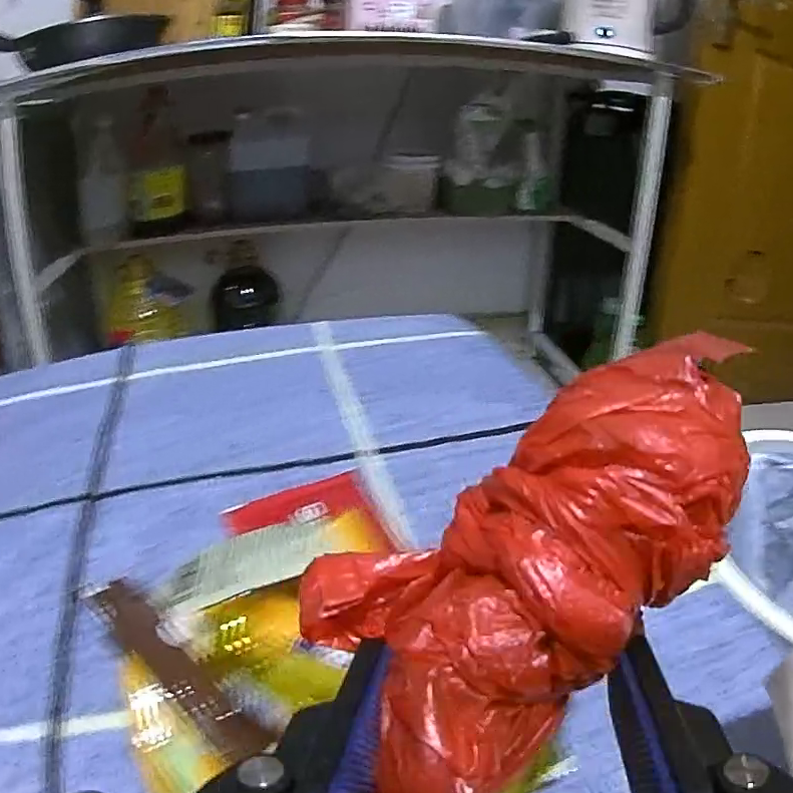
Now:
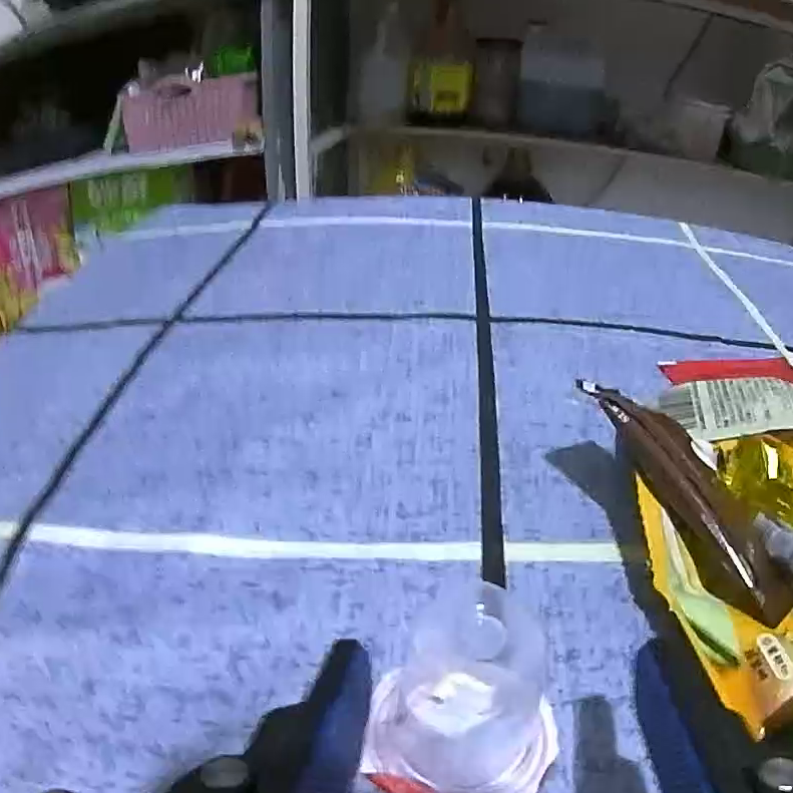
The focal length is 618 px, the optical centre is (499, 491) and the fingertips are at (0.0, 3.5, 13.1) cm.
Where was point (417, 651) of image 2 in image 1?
out of view
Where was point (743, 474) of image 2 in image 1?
[210, 642]
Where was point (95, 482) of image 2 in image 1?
out of view
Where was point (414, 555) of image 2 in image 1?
[9, 737]
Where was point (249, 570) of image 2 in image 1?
out of view
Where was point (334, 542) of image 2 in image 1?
out of view
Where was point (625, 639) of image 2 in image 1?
[131, 790]
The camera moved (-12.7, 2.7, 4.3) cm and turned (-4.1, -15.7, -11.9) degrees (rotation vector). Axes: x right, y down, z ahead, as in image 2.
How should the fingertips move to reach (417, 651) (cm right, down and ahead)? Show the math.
Same point in image 1: out of view, so can't triangulate
Depth by eye: about 15.2 cm
Right of the camera: about -2.1 cm
Down from the camera: about 4.1 cm
From the fingertips = (right, down, depth) - fingertips = (-2.1, 4.1, 15.2) - (0.0, 3.5, 13.1) = (-2.1, 0.6, 2.1) cm
Between the fingers? no
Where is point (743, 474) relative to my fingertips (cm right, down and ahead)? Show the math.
Same point in image 1: (210, 642)
Lens distortion: too large to triangulate
Depth by eye: about 18.3 cm
Right of the camera: about 7.7 cm
Down from the camera: about -0.5 cm
From the fingertips = (right, down, depth) - fingertips = (7.7, -0.5, 18.3) - (0.0, 3.5, 13.1) = (7.7, -4.0, 5.2) cm
Between the fingers? no
